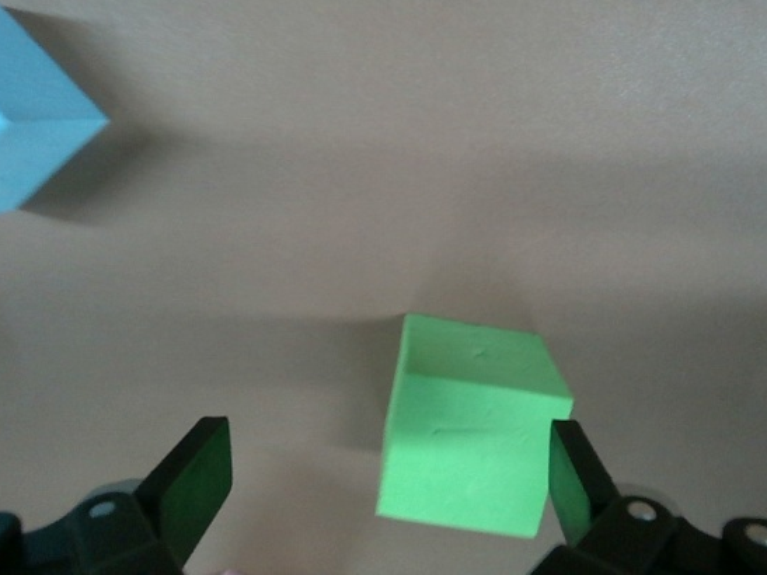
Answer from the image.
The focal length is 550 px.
Should someone push the light blue cube seen at x=34, y=118 rightward, as the camera sees it, to bring it within the gripper's reach?
yes
In a photo editor, should I drag the green block seen at x=480, y=391 left or right to bring it horizontally closer to the light blue cube seen at x=34, y=118?
left
